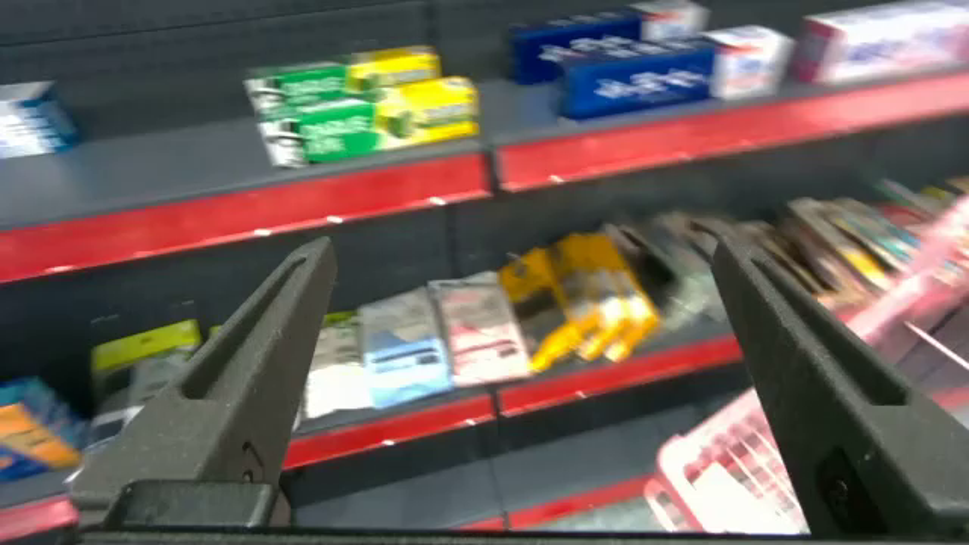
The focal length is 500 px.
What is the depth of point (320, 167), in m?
0.451
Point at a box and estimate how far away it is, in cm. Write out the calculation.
Location: (38, 130)
Opposite edges: (33, 83), (40, 153)
Size in the image = sqrt((40 - 33)**2 + (153 - 83)**2) = 70 px
Physical size ~ 6.6 cm
Distance from the camera = focal length * physical size / size in the image = 500 * 6.6 / 70 = 47.1 cm
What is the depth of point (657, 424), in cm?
112.4
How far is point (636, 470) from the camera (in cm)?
106.3
